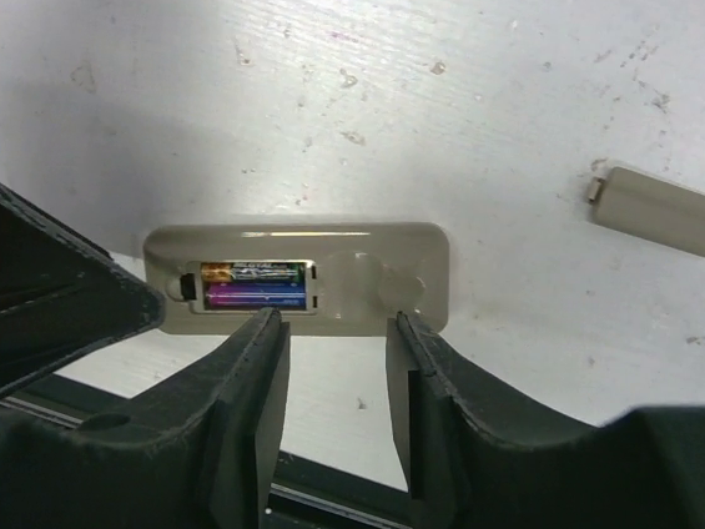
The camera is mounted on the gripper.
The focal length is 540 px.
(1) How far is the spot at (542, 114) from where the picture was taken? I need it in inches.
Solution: around 8.8 in
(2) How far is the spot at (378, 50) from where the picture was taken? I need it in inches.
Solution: around 8.8 in
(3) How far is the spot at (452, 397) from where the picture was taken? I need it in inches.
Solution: around 3.4 in
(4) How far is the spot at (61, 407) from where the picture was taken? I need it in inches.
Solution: around 10.9 in
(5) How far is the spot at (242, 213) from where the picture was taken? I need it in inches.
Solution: around 9.6 in
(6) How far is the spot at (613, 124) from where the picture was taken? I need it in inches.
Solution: around 8.7 in
